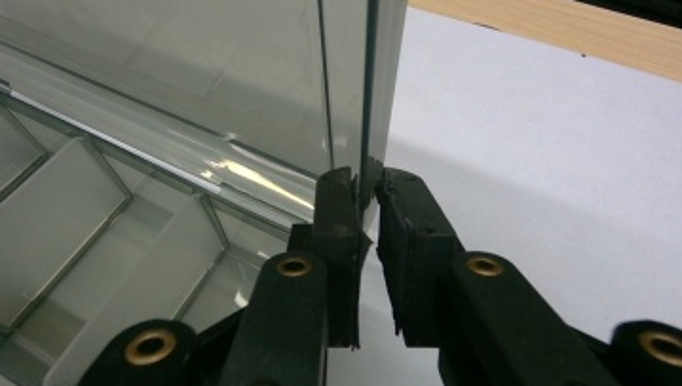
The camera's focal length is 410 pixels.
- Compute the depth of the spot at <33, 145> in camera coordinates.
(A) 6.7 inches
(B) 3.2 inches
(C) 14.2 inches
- A
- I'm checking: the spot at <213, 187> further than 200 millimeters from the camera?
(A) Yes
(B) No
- B
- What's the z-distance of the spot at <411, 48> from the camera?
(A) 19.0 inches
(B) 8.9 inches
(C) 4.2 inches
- B
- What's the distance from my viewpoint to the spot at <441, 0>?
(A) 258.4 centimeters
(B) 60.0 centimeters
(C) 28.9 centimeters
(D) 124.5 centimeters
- C
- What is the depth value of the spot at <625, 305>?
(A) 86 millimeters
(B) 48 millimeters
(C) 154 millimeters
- C
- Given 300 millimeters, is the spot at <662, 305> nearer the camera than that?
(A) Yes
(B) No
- A
